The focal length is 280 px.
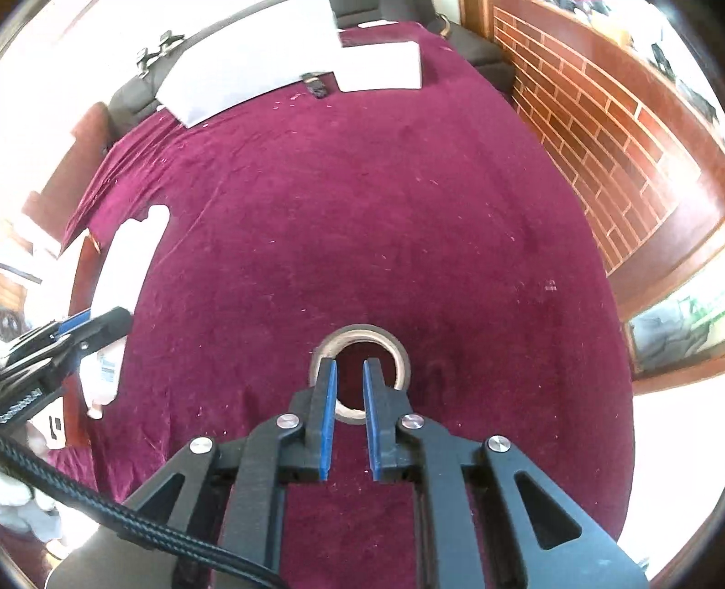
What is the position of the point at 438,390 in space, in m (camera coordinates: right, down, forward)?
(0.044, 0.055, 0.152)

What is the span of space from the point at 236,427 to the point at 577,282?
25.7 centimetres

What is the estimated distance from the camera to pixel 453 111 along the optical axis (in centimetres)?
23.5

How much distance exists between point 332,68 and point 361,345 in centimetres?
37.5

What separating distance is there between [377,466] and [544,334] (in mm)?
139

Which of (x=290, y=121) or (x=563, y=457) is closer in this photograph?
(x=563, y=457)

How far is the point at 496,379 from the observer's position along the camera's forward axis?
147 millimetres

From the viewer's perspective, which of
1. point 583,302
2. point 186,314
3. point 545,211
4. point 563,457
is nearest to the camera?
point 563,457

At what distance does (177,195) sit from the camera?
0.276 metres

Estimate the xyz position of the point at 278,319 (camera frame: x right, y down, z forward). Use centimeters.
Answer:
(-5.8, 1.7, 18.8)

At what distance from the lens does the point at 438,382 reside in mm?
154

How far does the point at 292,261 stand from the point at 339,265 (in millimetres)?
37

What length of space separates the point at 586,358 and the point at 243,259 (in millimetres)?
264

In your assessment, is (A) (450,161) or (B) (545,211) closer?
(B) (545,211)

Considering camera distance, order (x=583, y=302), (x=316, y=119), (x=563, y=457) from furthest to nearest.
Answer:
(x=316, y=119), (x=583, y=302), (x=563, y=457)

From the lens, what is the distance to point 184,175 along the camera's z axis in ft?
0.948

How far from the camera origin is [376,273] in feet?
0.611

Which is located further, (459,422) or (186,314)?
(186,314)

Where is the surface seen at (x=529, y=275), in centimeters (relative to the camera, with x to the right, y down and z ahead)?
(11.1, -1.3, 16.4)

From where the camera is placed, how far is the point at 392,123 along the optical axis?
0.242 meters

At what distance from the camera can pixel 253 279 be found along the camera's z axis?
0.204 meters

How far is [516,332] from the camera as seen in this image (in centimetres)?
15.4

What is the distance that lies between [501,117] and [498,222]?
0.459 feet
